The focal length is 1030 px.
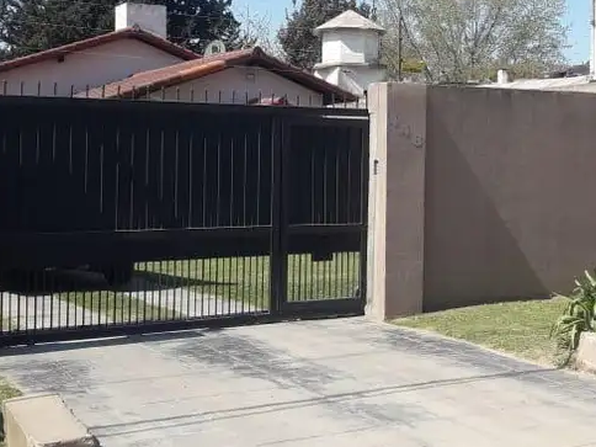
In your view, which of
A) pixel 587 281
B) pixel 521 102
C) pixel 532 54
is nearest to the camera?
pixel 587 281

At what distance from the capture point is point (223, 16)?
146 ft

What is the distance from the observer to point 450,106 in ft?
36.3

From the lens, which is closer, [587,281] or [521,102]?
[587,281]

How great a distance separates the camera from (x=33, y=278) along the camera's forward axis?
960 cm

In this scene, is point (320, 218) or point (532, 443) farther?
point (320, 218)

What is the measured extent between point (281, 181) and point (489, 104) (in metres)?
2.63

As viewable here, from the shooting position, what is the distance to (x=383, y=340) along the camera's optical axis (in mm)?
9832

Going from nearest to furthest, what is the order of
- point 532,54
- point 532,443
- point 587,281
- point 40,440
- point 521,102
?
point 40,440, point 532,443, point 587,281, point 521,102, point 532,54

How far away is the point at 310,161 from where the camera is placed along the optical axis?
1063 centimetres

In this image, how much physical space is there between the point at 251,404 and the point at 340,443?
1.08 metres

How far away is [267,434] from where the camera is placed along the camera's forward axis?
6777 millimetres

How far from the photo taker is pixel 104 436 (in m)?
6.69

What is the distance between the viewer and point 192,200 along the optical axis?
32.8 ft

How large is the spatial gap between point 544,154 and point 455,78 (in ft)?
113

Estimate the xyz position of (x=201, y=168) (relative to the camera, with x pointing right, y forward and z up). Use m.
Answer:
(-0.92, 10.04, 0.54)

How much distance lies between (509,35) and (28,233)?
39.9m

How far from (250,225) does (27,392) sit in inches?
126

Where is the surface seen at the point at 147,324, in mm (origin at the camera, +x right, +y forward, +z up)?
(-1435, 10134, -964)

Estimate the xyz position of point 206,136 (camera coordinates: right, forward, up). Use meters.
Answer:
(-0.87, 10.03, 0.84)

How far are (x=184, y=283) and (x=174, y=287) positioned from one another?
791mm

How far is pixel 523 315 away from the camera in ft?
35.3

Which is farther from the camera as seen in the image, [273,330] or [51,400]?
[273,330]
